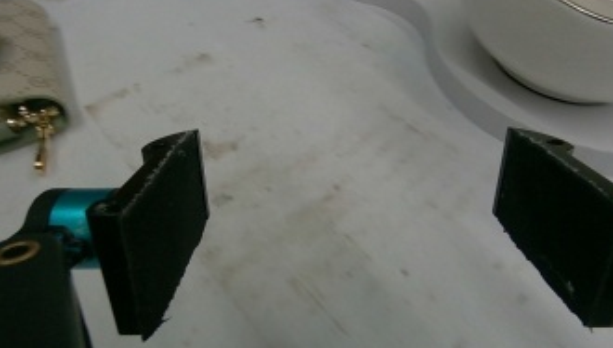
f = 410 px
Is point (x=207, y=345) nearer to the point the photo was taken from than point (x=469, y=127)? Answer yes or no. yes
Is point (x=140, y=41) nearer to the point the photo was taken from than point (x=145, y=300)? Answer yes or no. no
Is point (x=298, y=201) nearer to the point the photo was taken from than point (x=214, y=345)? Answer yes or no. no
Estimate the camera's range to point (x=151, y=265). 8.1cm
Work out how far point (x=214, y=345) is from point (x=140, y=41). 19.6cm
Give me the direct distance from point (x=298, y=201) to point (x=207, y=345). 6.7cm
